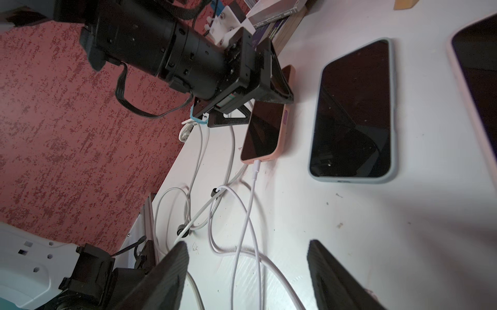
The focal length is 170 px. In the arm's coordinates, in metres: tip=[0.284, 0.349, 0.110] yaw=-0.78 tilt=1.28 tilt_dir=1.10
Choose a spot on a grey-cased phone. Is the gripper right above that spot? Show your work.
Grey-cased phone: at (354, 112)
Going straight down, the gripper lands at: (325, 271)
Error right in the image ≈ 0.072 m
Error up in the image ≈ 0.118 m
Image right, in the arm's axes = (cos(yaw), sin(yaw)) = (cos(-0.78), sin(-0.78)) = (0.711, -0.703)
Image up, in the arm's axes = (-sin(yaw), cos(yaw)) = (0.703, 0.711)
Move = error right * image right + error up * image up = 0.072 * (0.711, -0.703) + 0.118 * (0.703, 0.711) = (0.134, 0.033) m
New position = tip + move = (0.284, 0.349) + (0.134, 0.033) = (0.418, 0.382) m
Distance to move = sqrt(0.134^2 + 0.033^2) = 0.138 m
Lined up (within 0.02 m)? 0.138 >= 0.02, so no
